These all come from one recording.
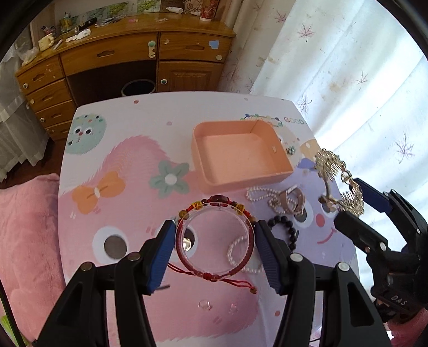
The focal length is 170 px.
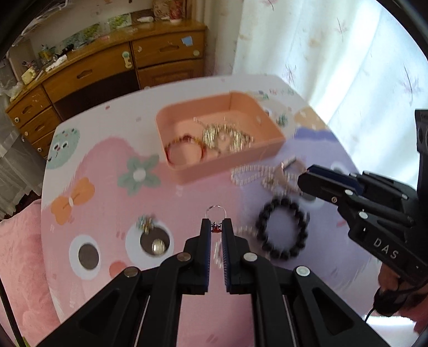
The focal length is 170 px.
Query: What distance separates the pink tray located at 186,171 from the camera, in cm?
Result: That's 21.5 cm.
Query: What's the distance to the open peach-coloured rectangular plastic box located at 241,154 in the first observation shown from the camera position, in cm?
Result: 34.9 cm, roughly.
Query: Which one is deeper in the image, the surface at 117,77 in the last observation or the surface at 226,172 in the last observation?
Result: The surface at 117,77 in the last observation is the farther one.
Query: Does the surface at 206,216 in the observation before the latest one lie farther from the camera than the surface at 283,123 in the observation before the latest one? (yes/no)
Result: no
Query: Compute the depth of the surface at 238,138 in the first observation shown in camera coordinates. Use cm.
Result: I'd estimate 36.8 cm.
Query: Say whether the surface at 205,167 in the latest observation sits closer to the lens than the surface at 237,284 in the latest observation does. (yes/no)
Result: no
